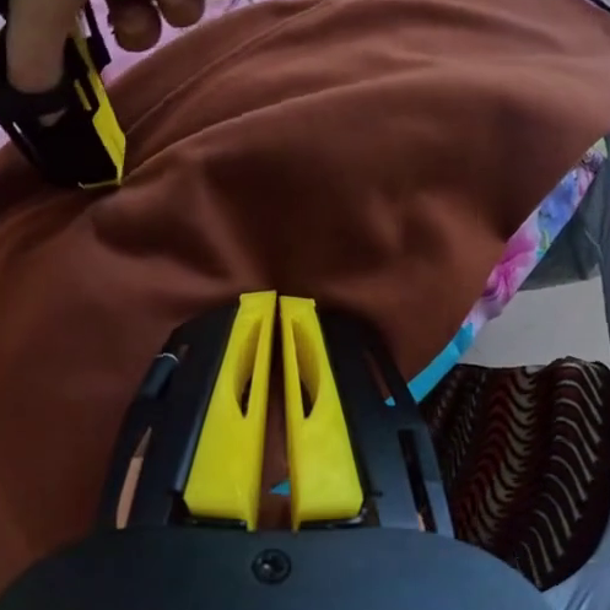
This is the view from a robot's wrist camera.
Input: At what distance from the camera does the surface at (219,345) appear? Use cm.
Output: 9.8 cm
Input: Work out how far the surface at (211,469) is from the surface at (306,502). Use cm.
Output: 2.1 cm
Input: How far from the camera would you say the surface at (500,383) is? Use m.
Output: 0.329 m
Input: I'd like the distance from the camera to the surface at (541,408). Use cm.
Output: 24.6 cm
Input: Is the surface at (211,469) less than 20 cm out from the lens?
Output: yes
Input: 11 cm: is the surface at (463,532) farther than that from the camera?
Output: yes
